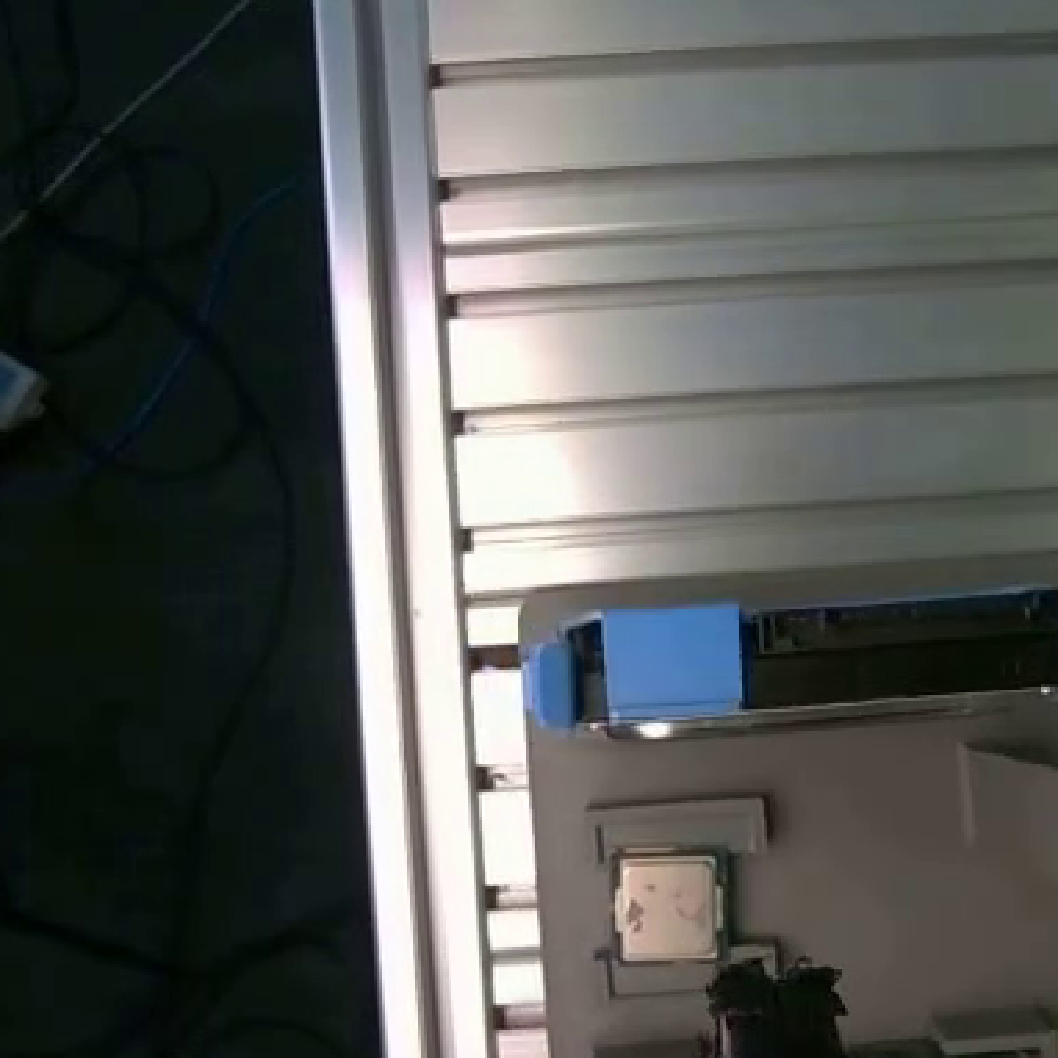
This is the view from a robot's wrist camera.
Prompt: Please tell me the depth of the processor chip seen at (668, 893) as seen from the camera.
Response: 344 mm

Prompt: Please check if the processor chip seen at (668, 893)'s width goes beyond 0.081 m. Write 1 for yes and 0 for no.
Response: 0

